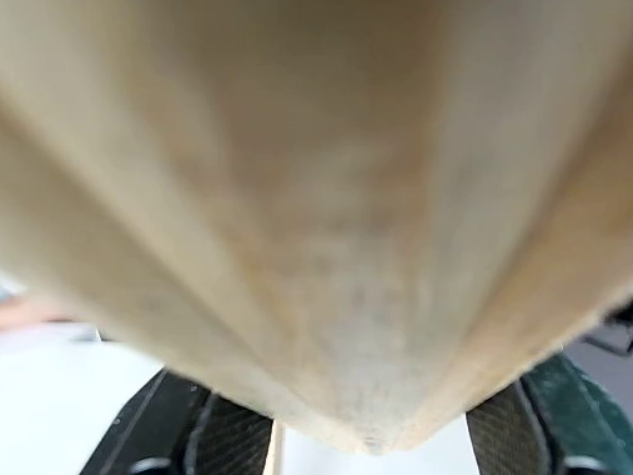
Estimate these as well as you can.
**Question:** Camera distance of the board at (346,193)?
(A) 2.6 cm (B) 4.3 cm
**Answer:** B

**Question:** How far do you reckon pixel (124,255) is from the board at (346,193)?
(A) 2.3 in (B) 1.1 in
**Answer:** B

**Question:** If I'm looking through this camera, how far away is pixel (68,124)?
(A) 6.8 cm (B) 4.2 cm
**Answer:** B

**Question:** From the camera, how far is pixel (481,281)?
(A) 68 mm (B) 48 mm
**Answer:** B

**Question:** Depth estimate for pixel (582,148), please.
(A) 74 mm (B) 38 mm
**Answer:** B

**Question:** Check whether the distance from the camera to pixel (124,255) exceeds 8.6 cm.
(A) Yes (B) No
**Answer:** B

